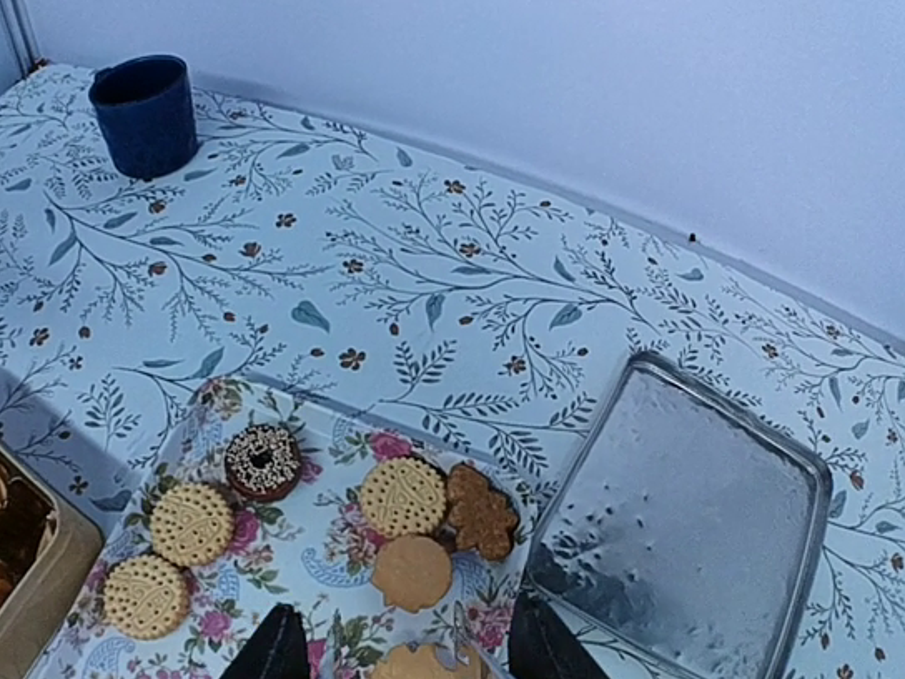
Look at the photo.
The left-right offset of the ridged yellow-brown cookie at (190, 515) with respect to the end effector is 11.5 cm left.
The remaining forward travel before the fingers are even with the ridged yellow-brown cookie at (190, 515) is 15.4 cm.
Ignoring sideways offset, the golden flower cookie at (401, 493) is ahead of the fingertips along the approach axis by 17.3 cm.
